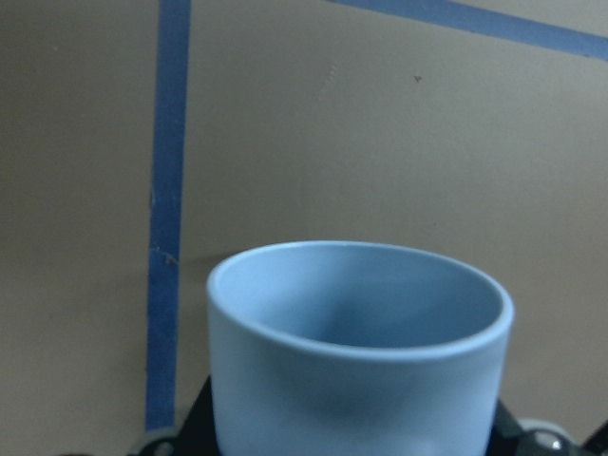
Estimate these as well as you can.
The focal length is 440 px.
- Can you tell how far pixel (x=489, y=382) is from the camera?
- The depth of pixel (x=489, y=382) is 14.3cm.
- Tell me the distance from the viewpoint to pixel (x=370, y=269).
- Measured from the camera, pixel (x=370, y=269) is 17.0cm away.
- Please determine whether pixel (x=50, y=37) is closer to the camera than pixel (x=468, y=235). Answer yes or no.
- yes
